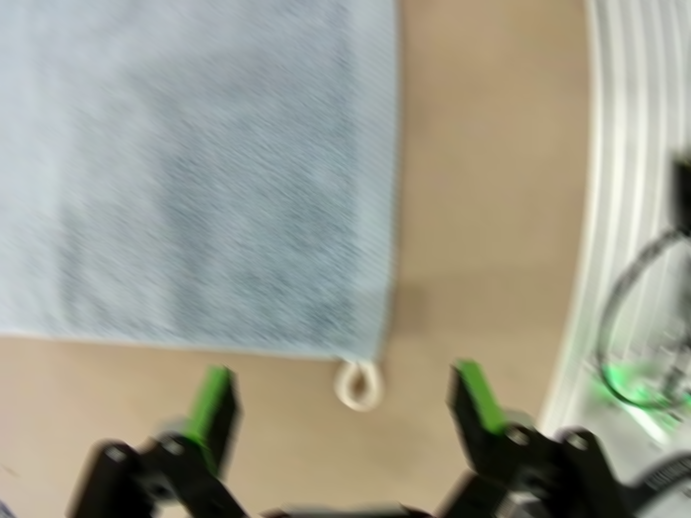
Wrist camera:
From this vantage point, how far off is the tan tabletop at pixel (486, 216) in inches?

Roughly 6.6 inches

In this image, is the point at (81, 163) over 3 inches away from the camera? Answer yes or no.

Yes

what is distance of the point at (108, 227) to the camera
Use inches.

Roughly 6.8 inches

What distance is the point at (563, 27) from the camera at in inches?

Roughly 5.3 inches

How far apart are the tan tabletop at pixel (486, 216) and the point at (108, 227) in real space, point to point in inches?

Roughly 7.2 inches

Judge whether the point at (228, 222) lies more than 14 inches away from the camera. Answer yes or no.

No

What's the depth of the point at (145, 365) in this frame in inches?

Roughly 7.9 inches

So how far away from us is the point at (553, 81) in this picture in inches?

Roughly 5.7 inches

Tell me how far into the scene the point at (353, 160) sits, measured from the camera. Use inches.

Roughly 6.3 inches

